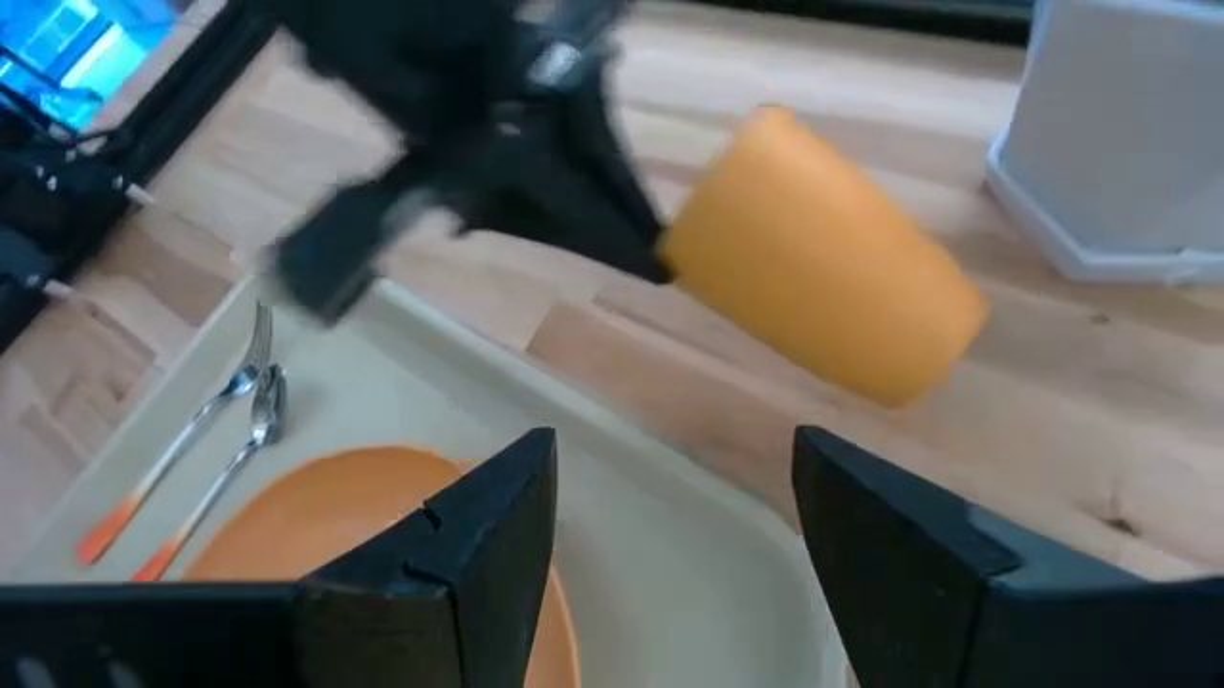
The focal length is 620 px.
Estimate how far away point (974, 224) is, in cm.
30.7
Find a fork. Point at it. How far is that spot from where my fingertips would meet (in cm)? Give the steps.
Where the fingertips would meet: at (686, 453), depth ≈ 10.9 cm
Fork: at (100, 537), depth ≈ 40.7 cm
Forward = object depth − fingertip depth = 40.7 − 10.9 = 29.8 cm
Right of the fingertips ≈ -35.9 cm
Down from the fingertips ≈ 10.8 cm
Total distance = √(forward² + right² + down²) = √(29.8² + (-35.9)² + 10.8²) = 47.9 cm
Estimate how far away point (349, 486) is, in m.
0.347
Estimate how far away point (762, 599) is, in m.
0.258
